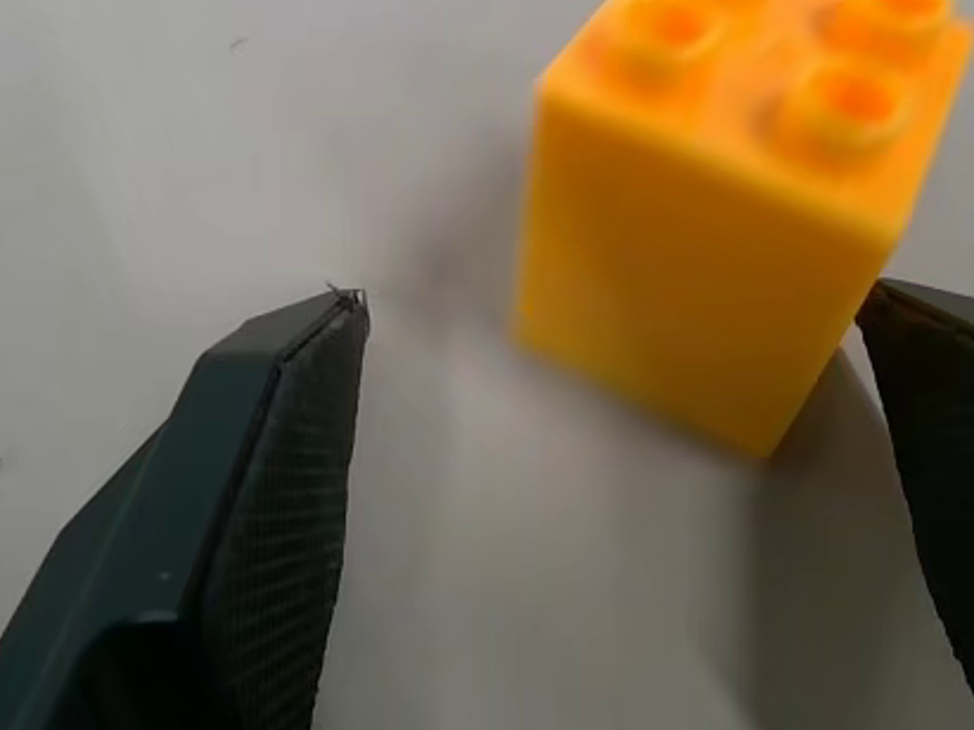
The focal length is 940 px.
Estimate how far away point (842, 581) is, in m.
0.093
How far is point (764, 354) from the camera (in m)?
0.087
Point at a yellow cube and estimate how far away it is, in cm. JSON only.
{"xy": [740, 114], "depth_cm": 7.9}
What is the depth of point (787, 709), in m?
0.085
